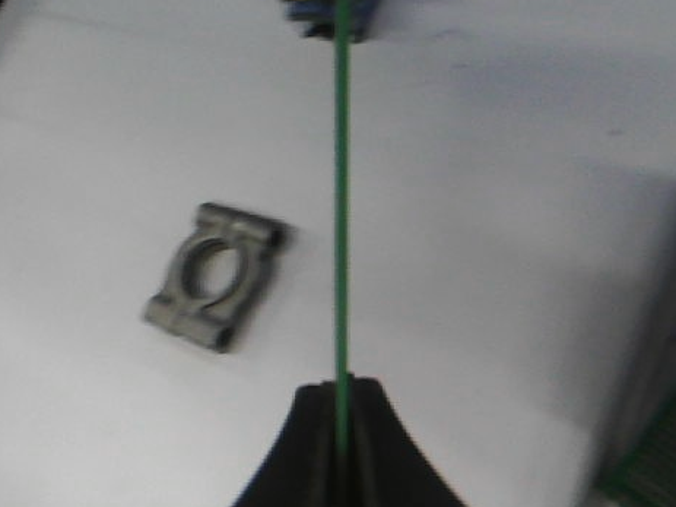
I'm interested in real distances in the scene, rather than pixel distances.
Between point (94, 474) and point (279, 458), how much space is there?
0.21 meters

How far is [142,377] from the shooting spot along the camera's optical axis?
282mm

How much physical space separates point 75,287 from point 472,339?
17.6 cm

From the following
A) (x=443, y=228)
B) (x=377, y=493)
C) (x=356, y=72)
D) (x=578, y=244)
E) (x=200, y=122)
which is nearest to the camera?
(x=377, y=493)

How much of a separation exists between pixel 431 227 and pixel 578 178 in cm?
5.2

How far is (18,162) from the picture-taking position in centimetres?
36.0

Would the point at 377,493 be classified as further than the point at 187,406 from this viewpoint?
No

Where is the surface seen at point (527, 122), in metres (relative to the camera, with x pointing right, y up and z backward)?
(0.068, 0.047, -0.260)

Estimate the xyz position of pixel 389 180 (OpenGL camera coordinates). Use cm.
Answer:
(1.9, 2.8, -27.3)

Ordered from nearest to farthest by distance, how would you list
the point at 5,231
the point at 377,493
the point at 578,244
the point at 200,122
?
the point at 377,493
the point at 578,244
the point at 200,122
the point at 5,231

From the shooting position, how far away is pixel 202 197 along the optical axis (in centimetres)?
30.5

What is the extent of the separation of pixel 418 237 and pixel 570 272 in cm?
5.4

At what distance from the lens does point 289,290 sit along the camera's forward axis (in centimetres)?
27.1

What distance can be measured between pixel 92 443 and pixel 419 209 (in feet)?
0.51

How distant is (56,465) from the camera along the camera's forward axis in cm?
28.1

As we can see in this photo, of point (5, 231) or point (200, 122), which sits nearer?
point (200, 122)

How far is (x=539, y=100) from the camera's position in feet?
0.86

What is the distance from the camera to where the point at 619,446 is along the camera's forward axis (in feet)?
0.68

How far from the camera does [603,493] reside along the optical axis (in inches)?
8.06

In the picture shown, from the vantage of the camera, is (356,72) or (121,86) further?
(121,86)

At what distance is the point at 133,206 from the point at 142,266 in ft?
0.10

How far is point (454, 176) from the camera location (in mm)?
263

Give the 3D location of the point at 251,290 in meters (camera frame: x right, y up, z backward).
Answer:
(-0.032, -0.014, -0.269)
